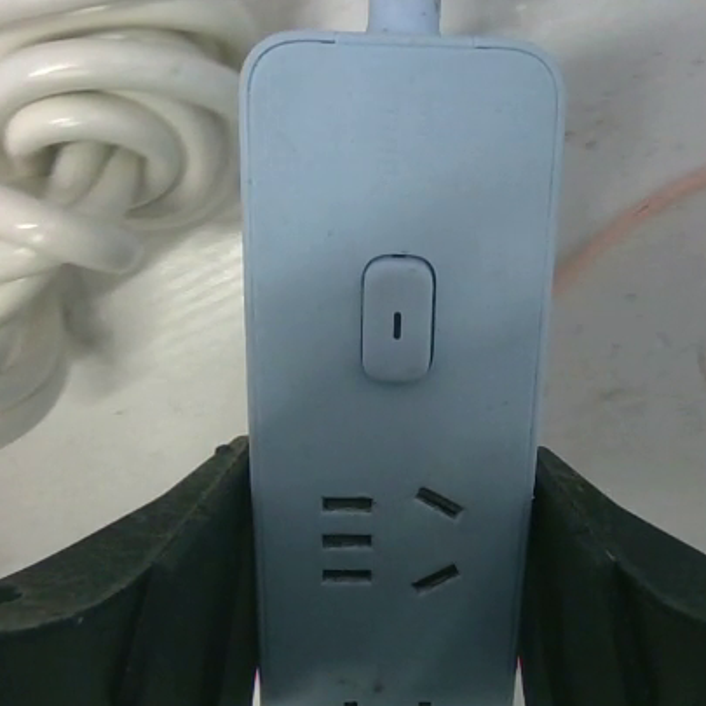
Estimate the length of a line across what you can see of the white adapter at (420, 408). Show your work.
Real span ≈ 4.0 cm
Endpoints: (250, 408), (536, 408)
Apparent span = 536 − 250 = 286 px
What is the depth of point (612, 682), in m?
0.073
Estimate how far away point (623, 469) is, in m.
0.161
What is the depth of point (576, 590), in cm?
8.9
